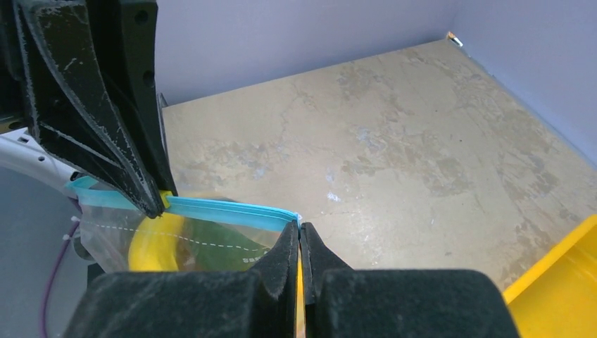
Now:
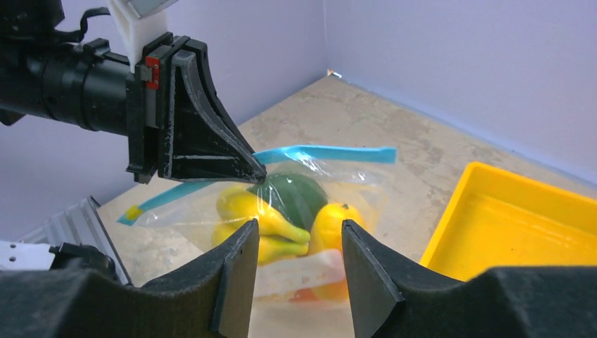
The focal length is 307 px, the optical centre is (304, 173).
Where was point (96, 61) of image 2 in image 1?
moved
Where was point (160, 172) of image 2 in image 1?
moved
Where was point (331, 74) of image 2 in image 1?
[451, 39]
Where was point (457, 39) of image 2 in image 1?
out of view
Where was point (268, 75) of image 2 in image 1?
[380, 18]
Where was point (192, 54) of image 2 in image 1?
moved
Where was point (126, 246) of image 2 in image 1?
[178, 156]
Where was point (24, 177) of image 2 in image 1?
hidden
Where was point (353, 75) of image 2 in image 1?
[477, 49]
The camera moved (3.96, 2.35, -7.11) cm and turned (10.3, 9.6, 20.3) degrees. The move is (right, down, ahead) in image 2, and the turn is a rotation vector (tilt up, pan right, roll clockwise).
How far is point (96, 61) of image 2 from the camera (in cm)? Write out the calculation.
Match in image 1: it moved, so can't triangulate
Depth by eye ≈ 20.6 cm
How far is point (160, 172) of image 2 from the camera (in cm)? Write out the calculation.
Match in image 1: it moved, so can't triangulate
Depth by eye ≈ 23.7 cm
